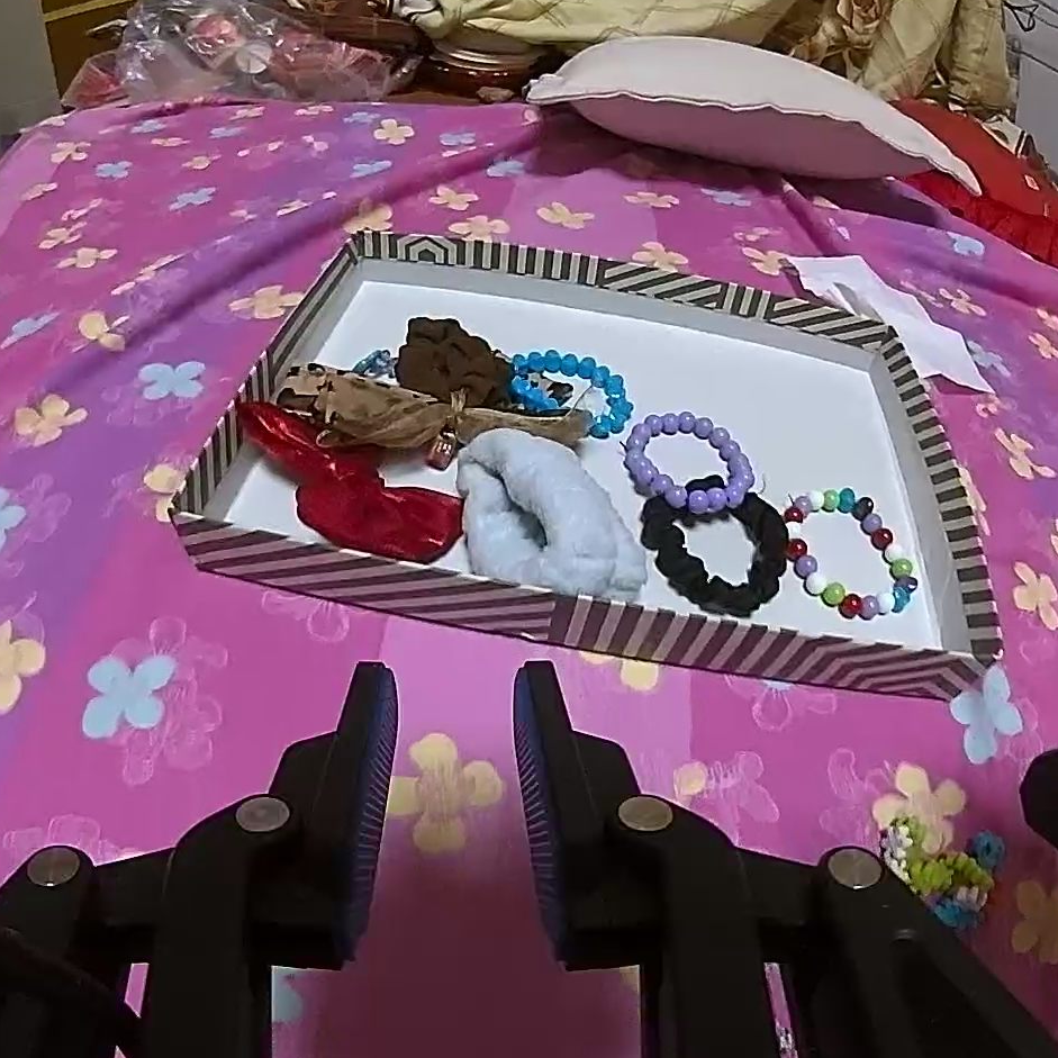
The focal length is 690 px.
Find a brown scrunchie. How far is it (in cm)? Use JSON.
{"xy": [442, 361], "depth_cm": 32.0}
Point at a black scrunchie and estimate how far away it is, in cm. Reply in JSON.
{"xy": [660, 524], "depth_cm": 28.0}
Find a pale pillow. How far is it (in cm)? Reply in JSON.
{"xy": [685, 92], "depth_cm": 46.5}
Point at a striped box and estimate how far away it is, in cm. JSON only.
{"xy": [729, 645], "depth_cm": 22.7}
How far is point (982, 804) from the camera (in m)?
0.200
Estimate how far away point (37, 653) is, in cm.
24.3
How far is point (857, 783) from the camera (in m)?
0.214
